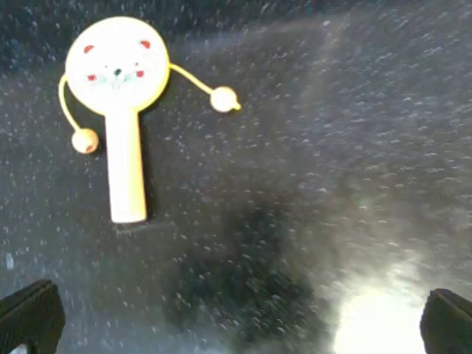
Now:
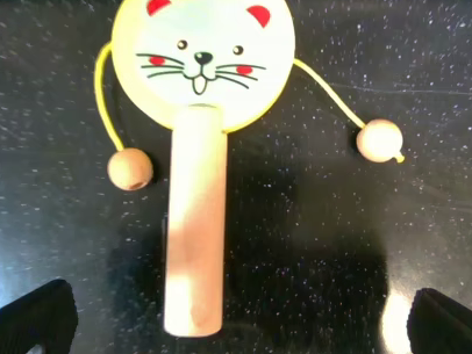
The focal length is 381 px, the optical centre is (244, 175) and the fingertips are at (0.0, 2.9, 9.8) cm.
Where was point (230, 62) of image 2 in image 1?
[132, 71]
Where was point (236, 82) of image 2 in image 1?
[137, 81]
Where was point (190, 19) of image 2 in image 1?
[106, 52]
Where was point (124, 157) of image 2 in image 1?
[80, 133]
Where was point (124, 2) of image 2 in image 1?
[71, 50]
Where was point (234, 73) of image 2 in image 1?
[135, 76]
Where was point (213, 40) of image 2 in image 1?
[120, 61]
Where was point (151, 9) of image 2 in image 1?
[86, 51]
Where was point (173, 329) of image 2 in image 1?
[116, 217]
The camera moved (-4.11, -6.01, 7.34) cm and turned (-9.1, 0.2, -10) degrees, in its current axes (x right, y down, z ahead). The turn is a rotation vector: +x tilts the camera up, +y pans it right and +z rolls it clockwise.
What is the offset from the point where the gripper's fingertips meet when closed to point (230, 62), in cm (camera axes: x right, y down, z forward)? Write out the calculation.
Same point in image 1: (132, 71)
Lens distortion: small
Without the rotation = (132, 71) rotated by (9.1, -0.2, 10) degrees = (150, -17)
Parallax in x = 150 - 230 = -80 px
Pixels from centre = 150 - 244 = -94 px
Depth = (focal length × move right - pixels from centre × move ahead) / parallax = (381 × (-4.11) - (-94) × 7.34) / (-80) = (-1565.91 - (-689.96)) / (-80) = -875.95 / (-80) = 10.9 cm
Right of the camera = (x - centre x) × depth / focal length = (230 - 244) × 10.9 / 381 = -0.4 cm
Down from the camera = (y - centre y) × depth / focal length = (62 - 175) × 10.9 / 381 = -3.2 cm
From the fingertips = (right, down, depth) - fingertips = (-0.4, -3.2, 10.9) - (0.0, 2.9, 9.8) = (-0.4, -6.1, 1.1) cm
Between the fingers? no
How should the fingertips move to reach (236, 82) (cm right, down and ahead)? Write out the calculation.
Same point in image 1: (137, 81)
Lens distortion: small
Without the rotation = (137, 81) rotated by (9.1, -0.2, 10) degrees = (154, -5)
Parallax in y = -5 - 82 = -87 px
Pixels from centre = -5 - 175 = -180 px
Depth = (focal length × move down - pixels from centre × move ahead) / parallax = (381 × (-6.01) - (-180) × 7.34) / (-87) = (-2289.81 - (-1321.2)) / (-87) = -968.61 / (-87) = 11.1 cm
Right of the camera = (x - centre x) × depth / focal length = (236 - 244) × 11.1 / 381 = -0.2 cm
Down from the camera = (y - centre y) × depth / focal length = (82 - 175) × 11.1 / 381 = -2.7 cm
From the fingertips = (right, down, depth) - fingertips = (-0.2, -2.7, 11.1) - (0.0, 2.9, 9.8) = (-0.2, -5.6, 1.3) cm
Between the fingers? no
